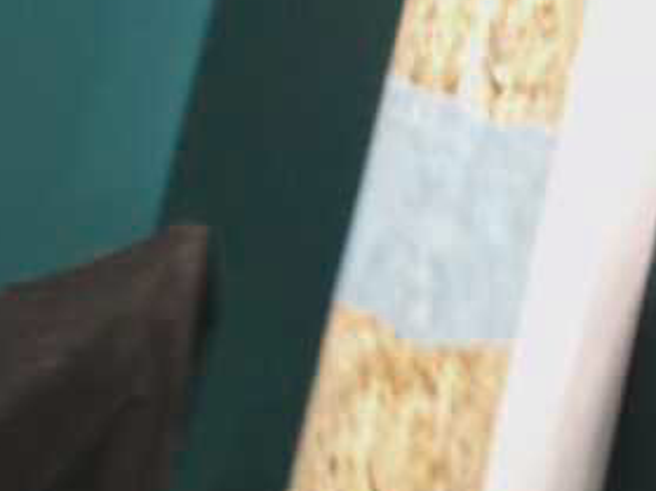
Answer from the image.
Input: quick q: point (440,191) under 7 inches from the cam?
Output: Yes
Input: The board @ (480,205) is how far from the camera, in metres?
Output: The camera is 0.115 metres from the board @ (480,205).
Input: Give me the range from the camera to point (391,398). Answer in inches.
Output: Approximately 4.5 inches.
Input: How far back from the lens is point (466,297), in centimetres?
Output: Approximately 11.4 centimetres.
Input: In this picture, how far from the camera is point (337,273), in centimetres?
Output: Looks like 17.3 centimetres.
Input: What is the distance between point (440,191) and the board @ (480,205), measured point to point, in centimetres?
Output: About 0.3 centimetres.
